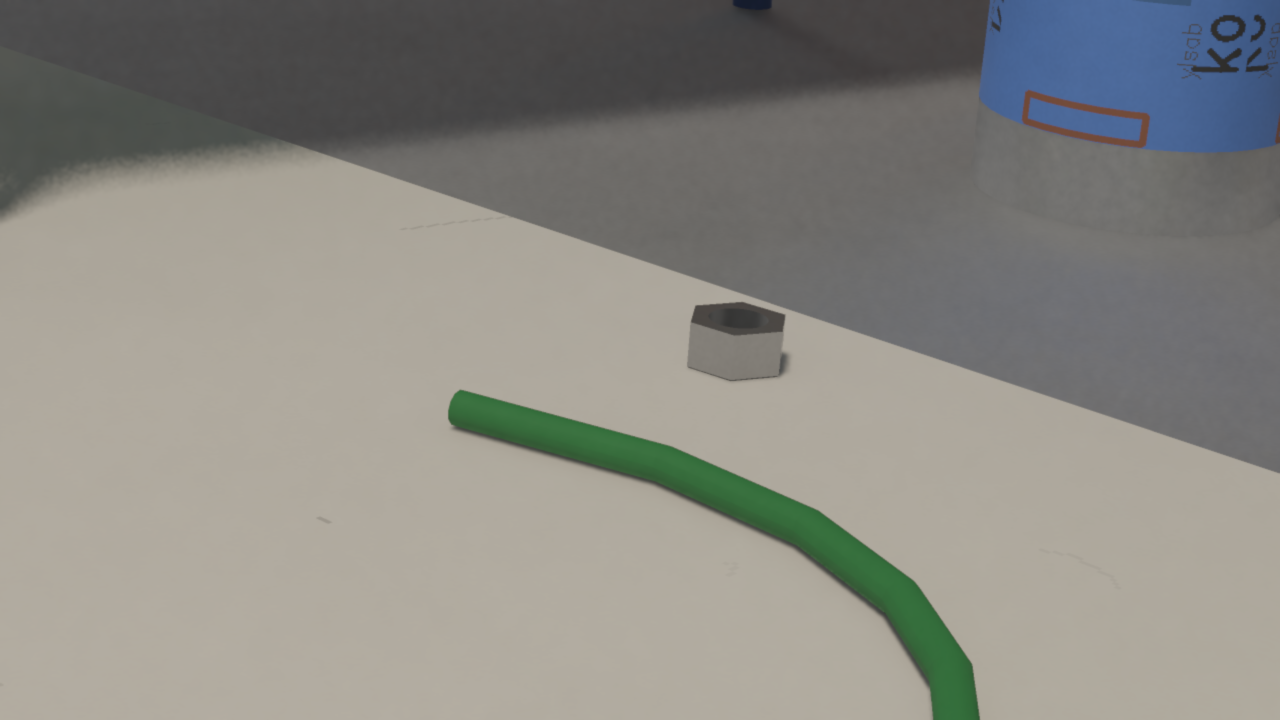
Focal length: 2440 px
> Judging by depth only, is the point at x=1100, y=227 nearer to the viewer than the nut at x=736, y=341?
No
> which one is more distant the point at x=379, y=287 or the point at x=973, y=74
The point at x=973, y=74
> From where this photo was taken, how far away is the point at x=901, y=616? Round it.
Roughly 10in
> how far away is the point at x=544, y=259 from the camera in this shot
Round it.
Roughly 15in
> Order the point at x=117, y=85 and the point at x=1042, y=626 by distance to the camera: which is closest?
The point at x=1042, y=626
